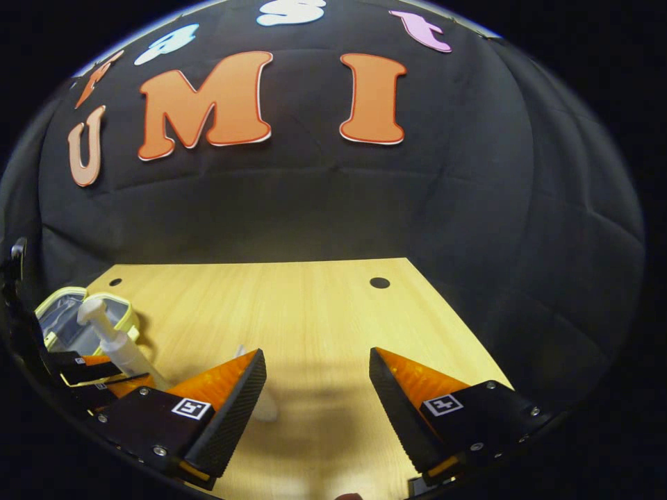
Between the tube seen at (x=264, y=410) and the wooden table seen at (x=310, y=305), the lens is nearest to the tube.
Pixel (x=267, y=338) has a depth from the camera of 364 mm.
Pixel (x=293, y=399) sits 245 mm from the camera.
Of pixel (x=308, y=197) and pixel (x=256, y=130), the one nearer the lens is pixel (x=256, y=130).
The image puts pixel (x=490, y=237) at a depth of 566 mm.
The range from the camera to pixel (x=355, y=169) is 524 mm.
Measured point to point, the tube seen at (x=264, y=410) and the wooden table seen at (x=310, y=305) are 272 mm apart.
